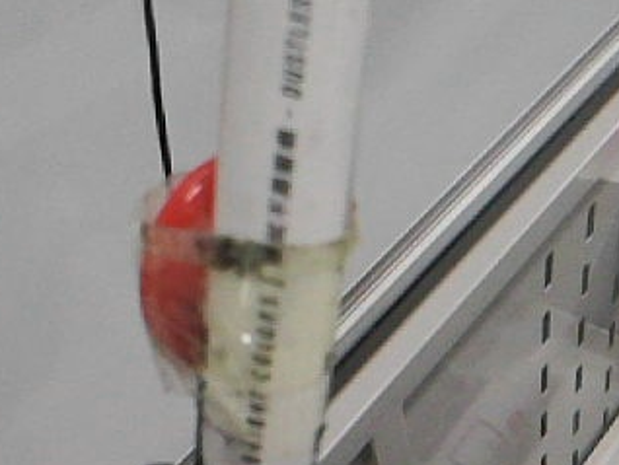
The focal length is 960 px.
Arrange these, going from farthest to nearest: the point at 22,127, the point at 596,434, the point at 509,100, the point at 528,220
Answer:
the point at 596,434, the point at 528,220, the point at 509,100, the point at 22,127

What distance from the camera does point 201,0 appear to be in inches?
8.68

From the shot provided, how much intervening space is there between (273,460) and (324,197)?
1.18 inches

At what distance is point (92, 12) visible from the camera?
198 millimetres

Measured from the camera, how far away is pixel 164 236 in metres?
0.106

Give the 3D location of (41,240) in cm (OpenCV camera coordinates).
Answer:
(-5.9, 0.2, 20.7)

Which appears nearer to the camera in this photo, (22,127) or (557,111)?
(22,127)

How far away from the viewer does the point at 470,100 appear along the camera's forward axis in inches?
13.12

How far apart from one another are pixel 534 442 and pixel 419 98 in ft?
0.989

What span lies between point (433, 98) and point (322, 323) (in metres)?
0.222

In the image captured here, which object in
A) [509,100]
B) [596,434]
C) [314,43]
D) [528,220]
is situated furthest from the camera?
[596,434]

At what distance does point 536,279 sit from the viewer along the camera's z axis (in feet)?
1.494

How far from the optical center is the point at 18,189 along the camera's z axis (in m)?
0.198

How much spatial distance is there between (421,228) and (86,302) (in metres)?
0.146

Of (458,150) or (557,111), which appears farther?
(557,111)

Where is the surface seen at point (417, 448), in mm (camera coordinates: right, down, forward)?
(47, 95, 420)

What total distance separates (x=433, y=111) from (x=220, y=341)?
8.93 inches

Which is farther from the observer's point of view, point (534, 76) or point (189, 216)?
point (534, 76)

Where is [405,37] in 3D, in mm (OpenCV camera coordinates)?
(28, -58, 290)

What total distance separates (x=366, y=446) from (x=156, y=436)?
125 millimetres

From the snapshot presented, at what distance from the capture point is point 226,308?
100 millimetres

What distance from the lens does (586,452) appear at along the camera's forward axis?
636 millimetres

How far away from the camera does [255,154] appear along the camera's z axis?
0.311 ft
